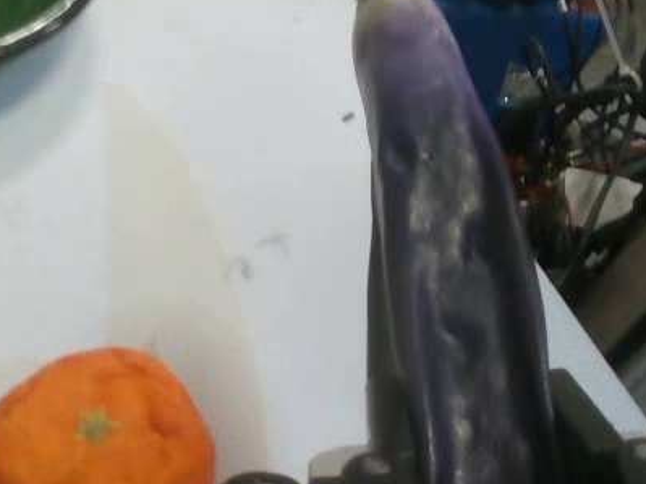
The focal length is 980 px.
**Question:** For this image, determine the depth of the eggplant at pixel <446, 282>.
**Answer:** 17.5 centimeters

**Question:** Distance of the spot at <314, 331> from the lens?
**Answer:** 33.5 centimeters

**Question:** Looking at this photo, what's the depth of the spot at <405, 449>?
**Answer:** 15.7 centimeters

